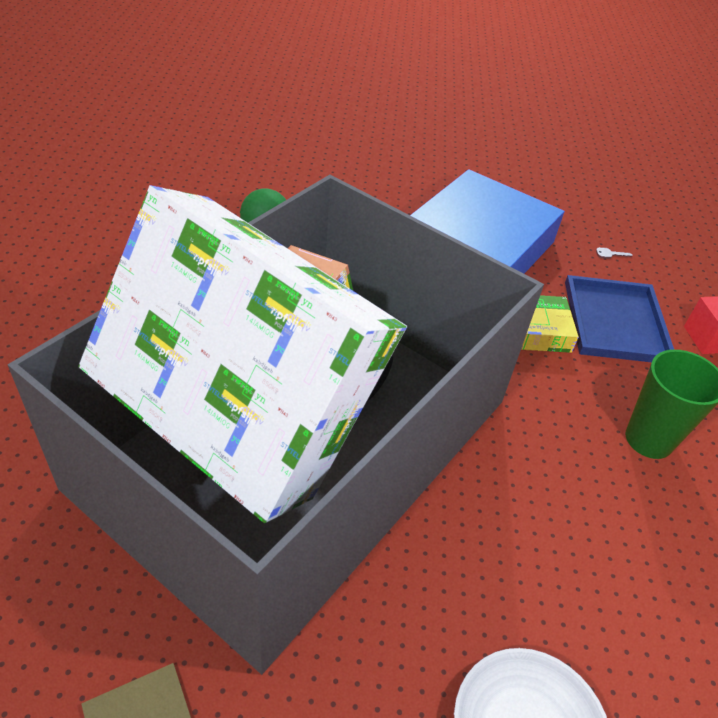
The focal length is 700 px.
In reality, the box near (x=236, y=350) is 21 cm wide.
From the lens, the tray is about 88 cm away.
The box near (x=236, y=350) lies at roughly 48 cm from the camera.
